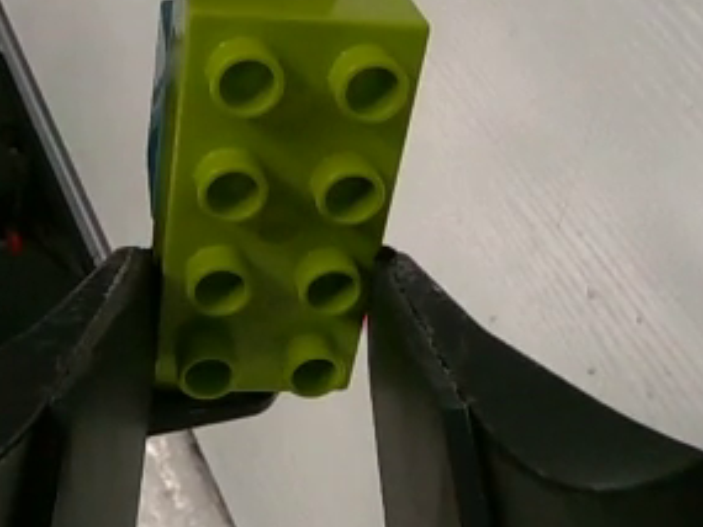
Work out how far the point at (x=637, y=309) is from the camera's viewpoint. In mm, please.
325 millimetres
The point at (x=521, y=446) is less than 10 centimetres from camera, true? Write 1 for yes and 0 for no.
1
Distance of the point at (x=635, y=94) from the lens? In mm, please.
318 millimetres
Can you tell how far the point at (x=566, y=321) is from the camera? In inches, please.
13.5 inches
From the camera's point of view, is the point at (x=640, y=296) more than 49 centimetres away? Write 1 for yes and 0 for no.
0
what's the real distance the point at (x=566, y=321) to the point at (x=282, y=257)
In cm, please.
21.9 centimetres
